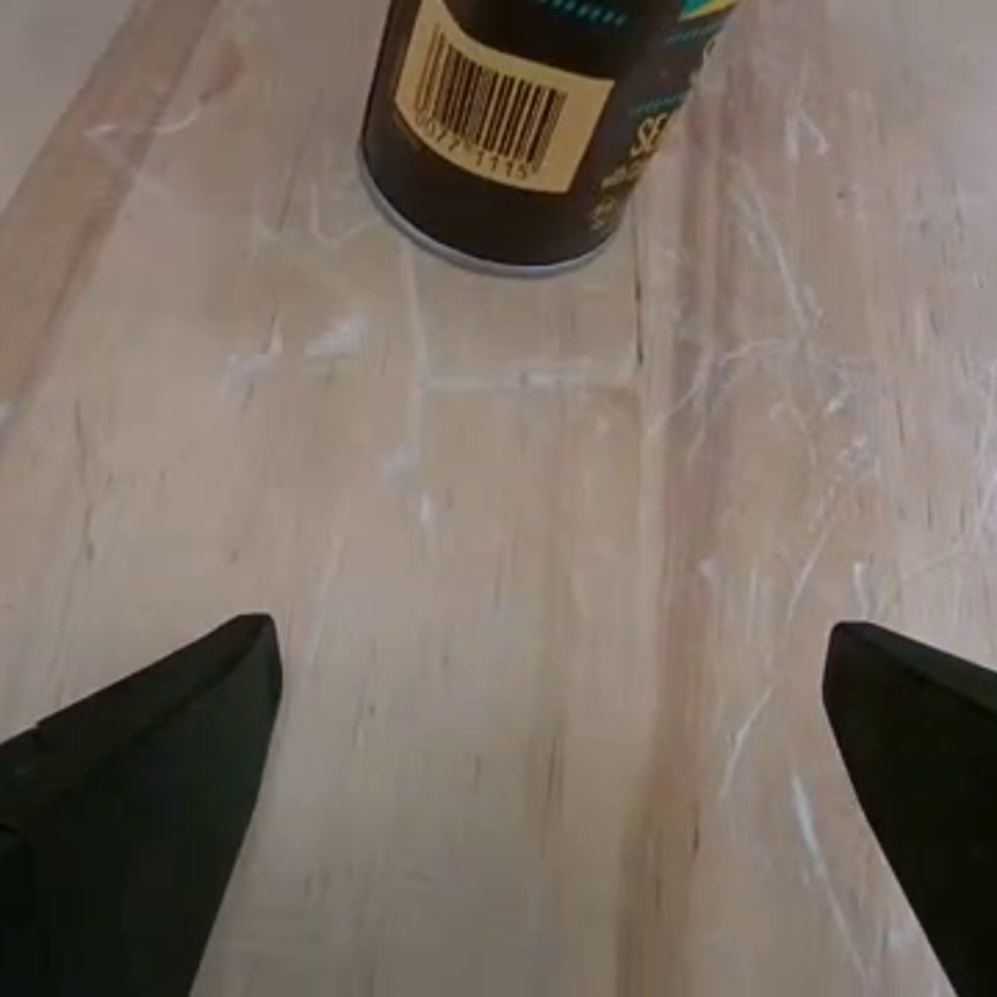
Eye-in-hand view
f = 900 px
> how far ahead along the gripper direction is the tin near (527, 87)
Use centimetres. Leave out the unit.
3.9
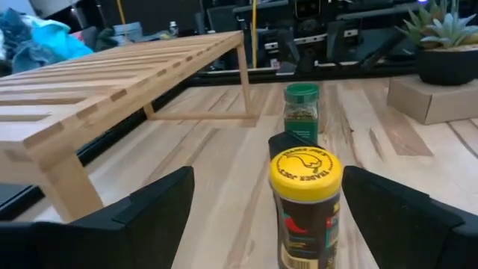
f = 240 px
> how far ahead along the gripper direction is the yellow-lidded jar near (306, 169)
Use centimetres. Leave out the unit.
4.6
